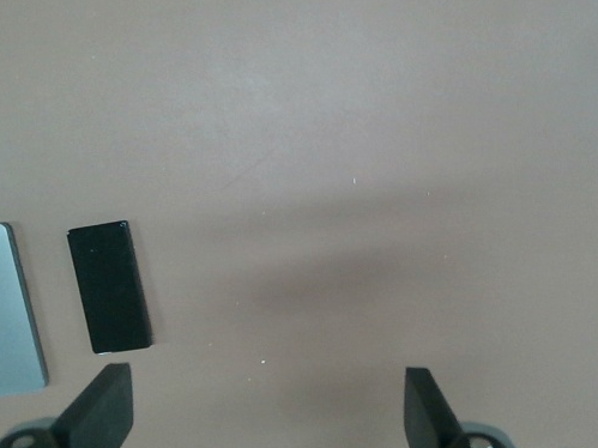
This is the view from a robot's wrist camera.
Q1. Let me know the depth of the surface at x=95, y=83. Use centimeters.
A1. 52.5 cm

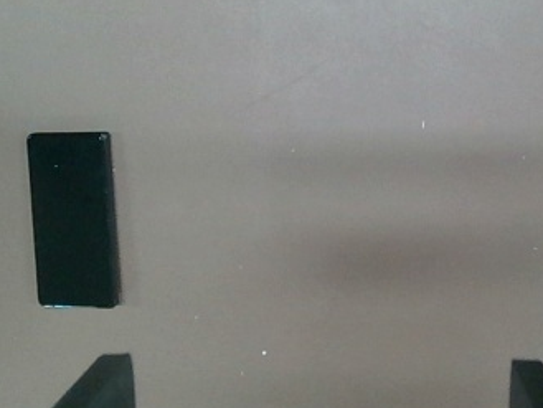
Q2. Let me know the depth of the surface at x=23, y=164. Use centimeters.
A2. 60.4 cm

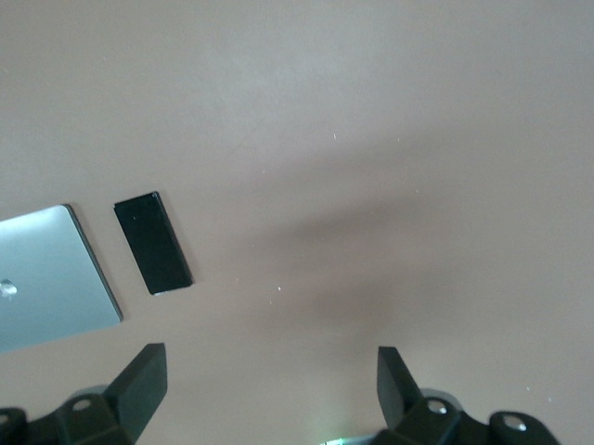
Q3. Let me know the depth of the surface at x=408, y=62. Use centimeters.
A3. 47.5 cm

